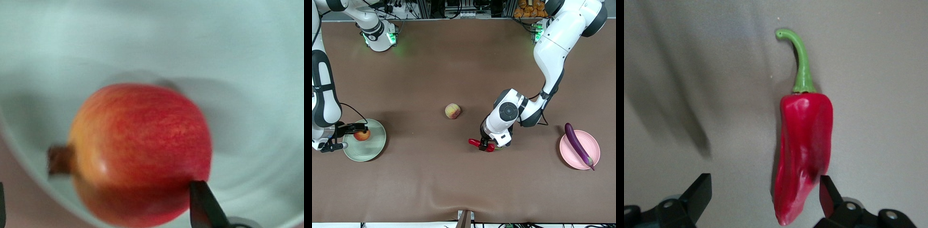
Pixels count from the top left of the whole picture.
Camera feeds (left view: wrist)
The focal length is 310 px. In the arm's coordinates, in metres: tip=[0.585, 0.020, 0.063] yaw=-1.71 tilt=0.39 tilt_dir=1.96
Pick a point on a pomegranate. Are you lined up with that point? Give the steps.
Pomegranate: at (136, 152)
Where the gripper would land: (97, 186)
Error right in the image ≈ 0.023 m
Error up in the image ≈ 0.026 m
Image right, in the arm's axes = (cos(yaw), sin(yaw)) = (cos(-1.71), sin(-1.71)) = (-0.139, -0.990)
Image up, in the arm's axes = (-sin(yaw), cos(yaw)) = (0.990, -0.139)
Move = error right × image right + error up × image up = 0.023 × (-0.139, -0.990) + 0.026 × (0.990, -0.139) = (0.023, -0.026) m
Target = tip + move = (0.585, 0.020) + (0.023, -0.026) = (0.608, -0.006) m
Distance to move = √(0.023² + (-0.026)²) = 0.035 m
Lined up (within 0.02 m)? 0.035 ≥ 0.02, so no
